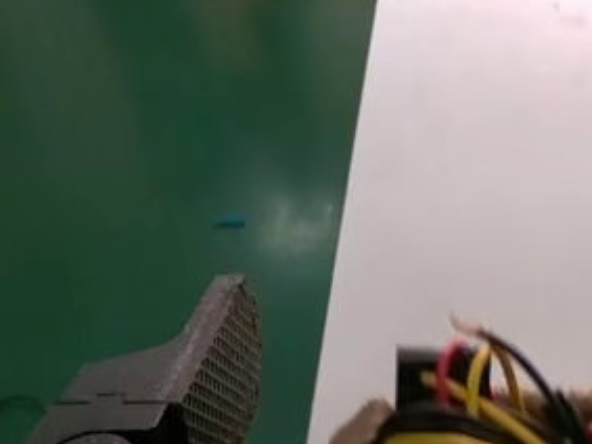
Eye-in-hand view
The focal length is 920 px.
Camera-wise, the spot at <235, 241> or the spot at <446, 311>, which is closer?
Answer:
spot at <446, 311>
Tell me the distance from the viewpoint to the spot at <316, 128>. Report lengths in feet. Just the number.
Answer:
5.7
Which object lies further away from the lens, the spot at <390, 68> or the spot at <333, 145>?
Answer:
spot at <333, 145>
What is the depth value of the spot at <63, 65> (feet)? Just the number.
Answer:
6.3
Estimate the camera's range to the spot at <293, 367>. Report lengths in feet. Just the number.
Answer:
4.6
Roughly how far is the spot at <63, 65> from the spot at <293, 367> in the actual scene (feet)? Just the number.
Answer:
2.9
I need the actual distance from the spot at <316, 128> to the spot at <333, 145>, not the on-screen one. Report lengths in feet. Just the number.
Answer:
0.2
